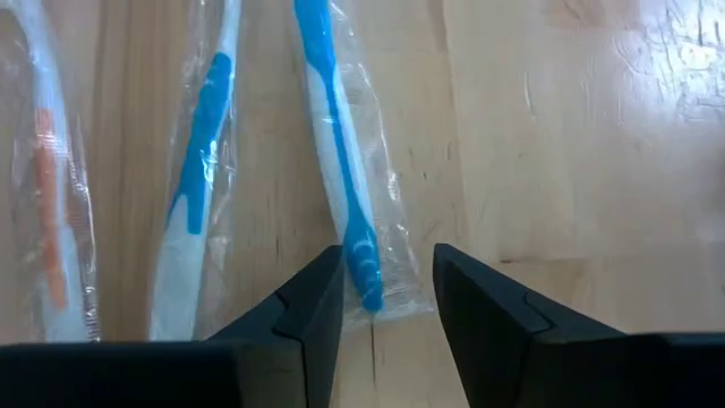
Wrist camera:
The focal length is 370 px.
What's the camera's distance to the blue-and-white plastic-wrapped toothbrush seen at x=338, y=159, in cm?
About 11.5 centimetres
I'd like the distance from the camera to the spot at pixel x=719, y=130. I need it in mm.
About 144 millimetres
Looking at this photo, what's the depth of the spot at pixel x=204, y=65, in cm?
About 12.2 centimetres
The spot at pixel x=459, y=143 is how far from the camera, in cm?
About 12.9 centimetres
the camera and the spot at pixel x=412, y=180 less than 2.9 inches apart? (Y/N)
N
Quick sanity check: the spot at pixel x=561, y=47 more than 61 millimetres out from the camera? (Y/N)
Y
